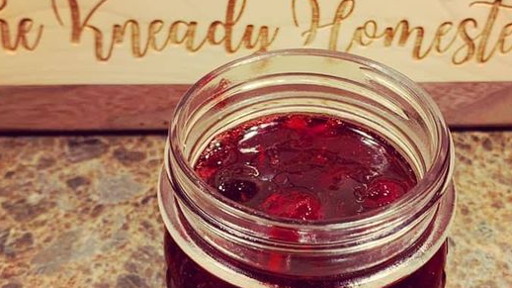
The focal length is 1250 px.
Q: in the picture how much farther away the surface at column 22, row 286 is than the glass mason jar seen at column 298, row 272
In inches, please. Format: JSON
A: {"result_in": 3.0}
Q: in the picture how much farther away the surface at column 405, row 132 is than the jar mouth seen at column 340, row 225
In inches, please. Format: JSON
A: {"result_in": 2.0}
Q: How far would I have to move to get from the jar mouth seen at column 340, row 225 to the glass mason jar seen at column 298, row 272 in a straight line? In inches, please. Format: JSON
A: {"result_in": 0.8}
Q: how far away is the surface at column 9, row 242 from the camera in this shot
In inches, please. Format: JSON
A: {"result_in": 16.5}
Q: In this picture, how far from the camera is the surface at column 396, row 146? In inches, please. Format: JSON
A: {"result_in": 14.8}
